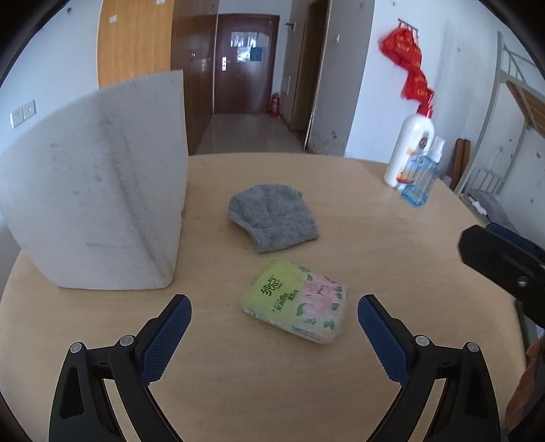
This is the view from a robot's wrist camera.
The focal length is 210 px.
Q: distance from camera to the point at column 245, row 197?
[A] 410 mm [B] 212 mm
A: B
Q: I'd like to know which is nearer the camera: the point at column 341, row 312 or the point at column 237, row 401.
[A] the point at column 237, row 401 [B] the point at column 341, row 312
A: A
Q: How far does the point at column 351, row 100 lie from the point of view of this shot?
[A] 1926 mm [B] 1219 mm
A: B
Q: What's the z-distance of the point at column 169, row 287 from the camera?
[A] 242 mm [B] 111 mm [C] 164 mm
A: C
Q: Could you figure out which of the point at column 423, row 275 and the point at column 252, row 176 is farther away?
[A] the point at column 252, row 176 [B] the point at column 423, row 275
A: A
Q: For the log: distance between the point at column 245, row 197 and the point at column 341, row 312?
[A] 79 mm [B] 143 mm
A: B
